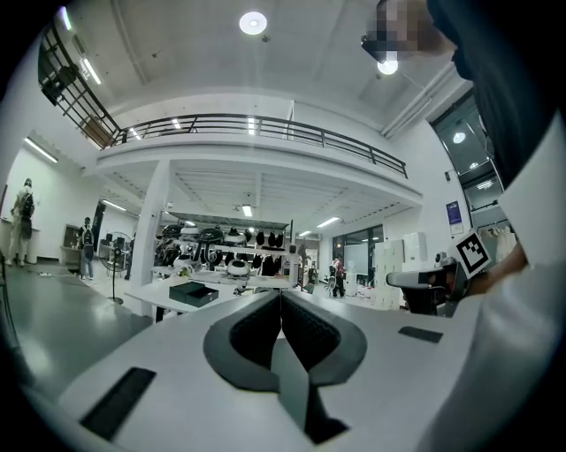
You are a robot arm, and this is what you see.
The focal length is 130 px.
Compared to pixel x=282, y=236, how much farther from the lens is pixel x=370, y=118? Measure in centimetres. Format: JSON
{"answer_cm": 45}

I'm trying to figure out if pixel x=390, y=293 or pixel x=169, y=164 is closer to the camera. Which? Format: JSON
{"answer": "pixel x=169, y=164"}

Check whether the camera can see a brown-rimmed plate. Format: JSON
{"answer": false}

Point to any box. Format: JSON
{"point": [192, 293]}

